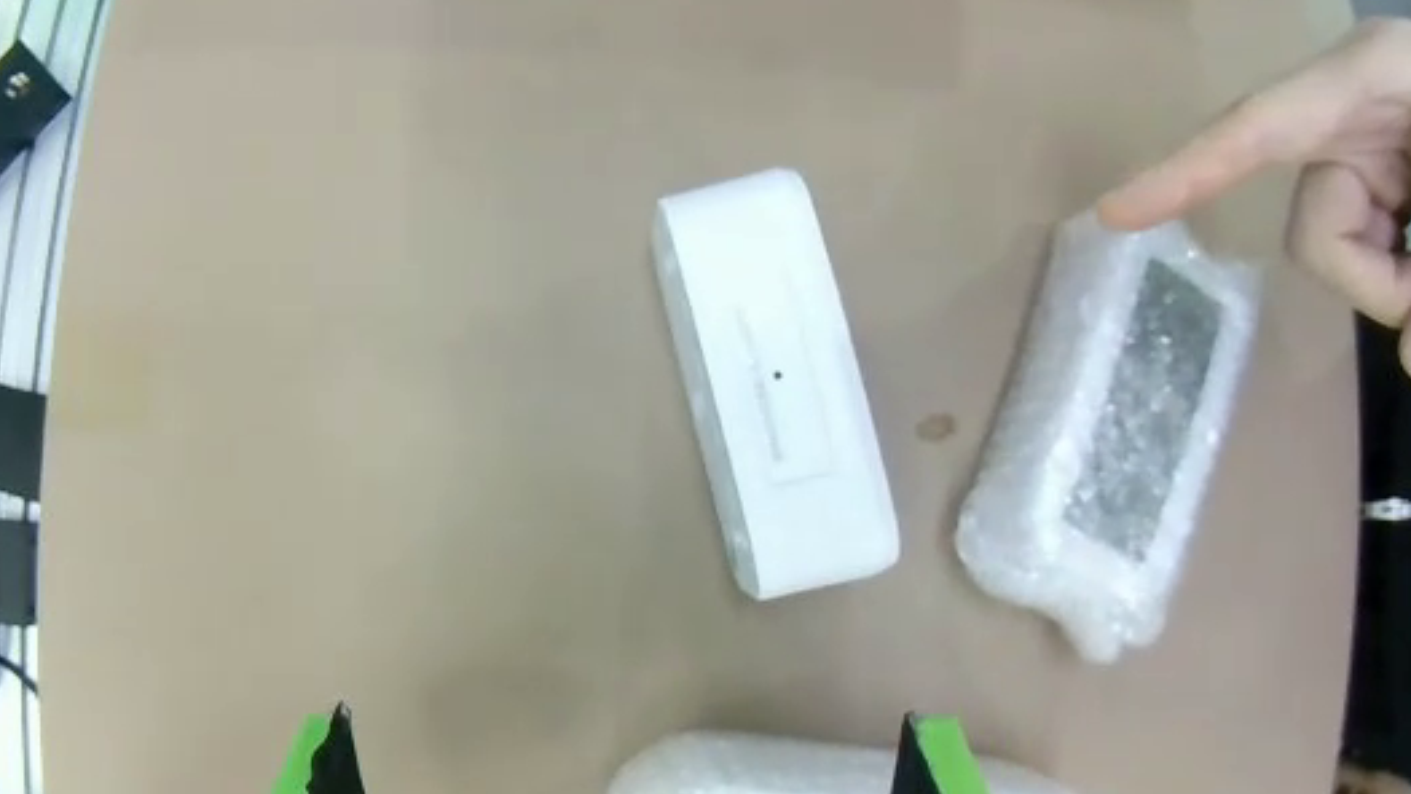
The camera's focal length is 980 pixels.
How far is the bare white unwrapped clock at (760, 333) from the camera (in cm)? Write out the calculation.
Real size ≈ 13.1 cm
Endpoints: (722, 184), (825, 587)
Size in pixels = √((825 - 722)² + (587 - 184)²) = 416 px
Depth = focal length · real size / size in pixels = 980 · 13.1 / 416 = 30.9 cm
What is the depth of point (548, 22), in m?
0.371
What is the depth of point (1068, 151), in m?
0.371
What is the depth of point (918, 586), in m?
0.359
